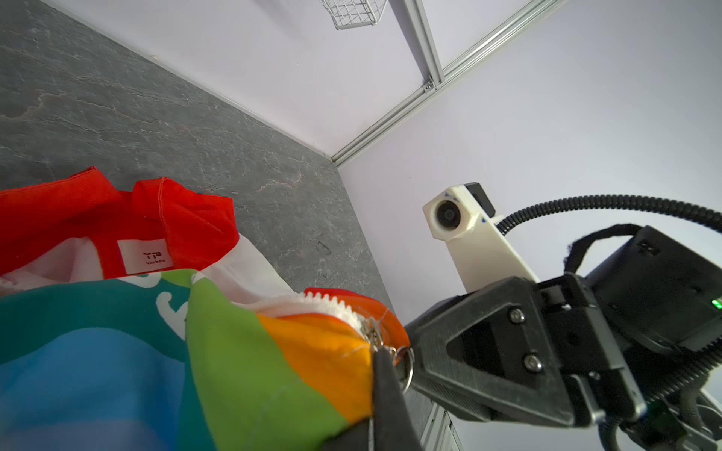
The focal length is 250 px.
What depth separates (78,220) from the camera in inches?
8.15

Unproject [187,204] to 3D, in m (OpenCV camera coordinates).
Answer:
(-0.218, -0.021, 0.310)

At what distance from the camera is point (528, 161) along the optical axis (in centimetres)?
65.4

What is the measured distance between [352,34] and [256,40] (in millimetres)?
195

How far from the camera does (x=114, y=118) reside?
0.982ft

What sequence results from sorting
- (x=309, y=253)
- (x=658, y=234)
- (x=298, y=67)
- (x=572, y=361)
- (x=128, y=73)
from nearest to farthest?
(x=572, y=361) < (x=658, y=234) < (x=128, y=73) < (x=309, y=253) < (x=298, y=67)

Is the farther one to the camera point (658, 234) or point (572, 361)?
point (658, 234)

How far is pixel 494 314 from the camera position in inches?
5.57

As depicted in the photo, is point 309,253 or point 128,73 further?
point 309,253

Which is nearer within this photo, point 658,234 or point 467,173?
point 658,234

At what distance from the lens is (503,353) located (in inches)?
5.29

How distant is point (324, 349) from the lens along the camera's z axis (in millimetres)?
79

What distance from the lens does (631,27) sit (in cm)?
58.6

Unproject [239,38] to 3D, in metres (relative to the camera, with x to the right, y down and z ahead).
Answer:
(-0.222, -0.304, 0.446)

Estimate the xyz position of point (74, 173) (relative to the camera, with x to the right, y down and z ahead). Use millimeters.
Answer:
(-281, -45, 244)

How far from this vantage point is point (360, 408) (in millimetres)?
66

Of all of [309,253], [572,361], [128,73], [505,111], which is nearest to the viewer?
[572,361]

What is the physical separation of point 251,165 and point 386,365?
47.3cm

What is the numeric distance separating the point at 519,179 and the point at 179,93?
2.455 feet

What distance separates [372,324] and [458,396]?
0.066 metres

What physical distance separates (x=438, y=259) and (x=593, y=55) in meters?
0.599

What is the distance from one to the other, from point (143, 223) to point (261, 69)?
0.391 metres

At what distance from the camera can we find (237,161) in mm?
444
